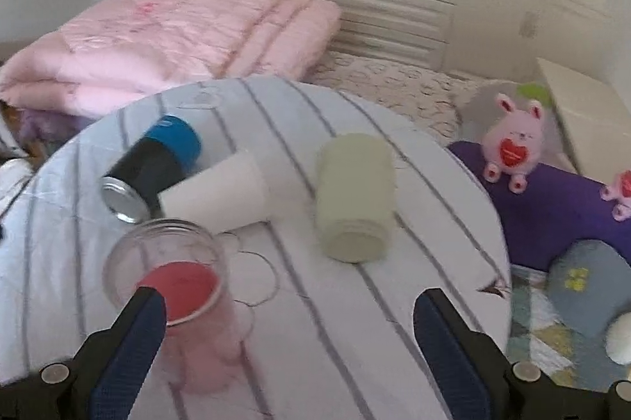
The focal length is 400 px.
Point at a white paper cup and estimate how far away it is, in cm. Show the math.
Pixel: (216, 195)
Endpoints: (204, 170), (229, 232)
Apparent size = √((229 - 204)² + (232 - 170)²) = 67 px
Real size ≈ 6.0 cm
Distance from the camera = focal length · real size / apparent size = 400 · 6.0 / 67 = 35.8 cm
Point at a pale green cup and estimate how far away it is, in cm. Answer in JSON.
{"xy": [353, 198], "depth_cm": 32.9}
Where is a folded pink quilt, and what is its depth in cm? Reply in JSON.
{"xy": [168, 41], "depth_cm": 106.9}
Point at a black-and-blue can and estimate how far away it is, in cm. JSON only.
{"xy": [155, 166], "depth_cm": 36.5}
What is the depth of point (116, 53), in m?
0.982
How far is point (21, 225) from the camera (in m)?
0.360
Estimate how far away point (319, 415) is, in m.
0.249
